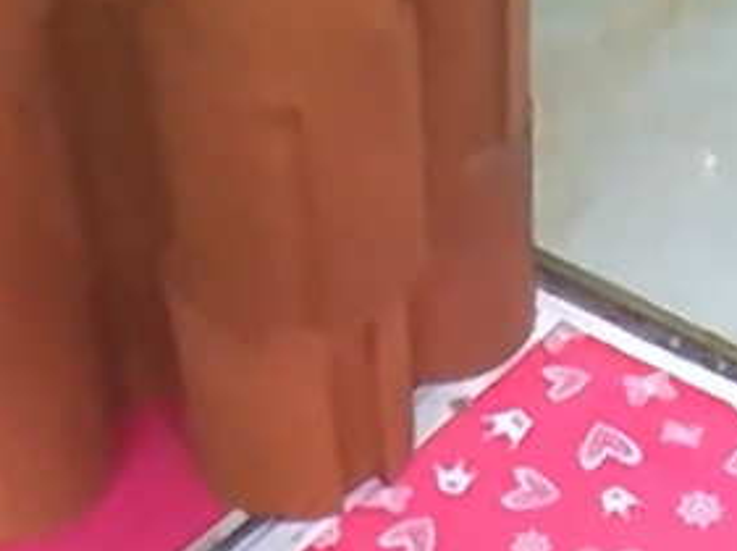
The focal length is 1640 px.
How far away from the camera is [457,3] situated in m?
0.512

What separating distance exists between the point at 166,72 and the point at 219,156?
0.095 feet

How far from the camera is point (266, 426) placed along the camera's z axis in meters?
0.536

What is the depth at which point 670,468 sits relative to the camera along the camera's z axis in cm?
57.9

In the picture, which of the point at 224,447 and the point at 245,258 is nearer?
the point at 245,258

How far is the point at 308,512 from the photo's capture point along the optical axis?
0.575 meters

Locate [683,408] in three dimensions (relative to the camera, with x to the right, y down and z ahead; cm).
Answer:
(11.5, 4.9, 59.9)

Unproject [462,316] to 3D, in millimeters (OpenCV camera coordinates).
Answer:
(35, 15, 602)

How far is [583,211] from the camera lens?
66.6 centimetres

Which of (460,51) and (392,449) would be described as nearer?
(460,51)

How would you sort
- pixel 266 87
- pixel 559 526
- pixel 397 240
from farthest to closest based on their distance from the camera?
pixel 559 526, pixel 397 240, pixel 266 87

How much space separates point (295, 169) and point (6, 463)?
0.579ft

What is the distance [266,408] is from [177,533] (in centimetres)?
6.8

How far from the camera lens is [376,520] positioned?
57.4cm

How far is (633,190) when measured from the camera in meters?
0.675

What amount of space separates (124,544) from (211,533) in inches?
1.13

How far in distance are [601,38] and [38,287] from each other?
0.319 m

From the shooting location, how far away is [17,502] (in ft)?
1.912

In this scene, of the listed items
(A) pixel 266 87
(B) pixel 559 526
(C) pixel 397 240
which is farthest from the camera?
(B) pixel 559 526

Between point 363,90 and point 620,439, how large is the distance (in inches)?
7.51

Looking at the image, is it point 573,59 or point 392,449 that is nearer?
point 392,449

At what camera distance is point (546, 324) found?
63.5cm

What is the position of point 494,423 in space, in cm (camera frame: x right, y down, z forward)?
(4.6, 5.4, 60.0)
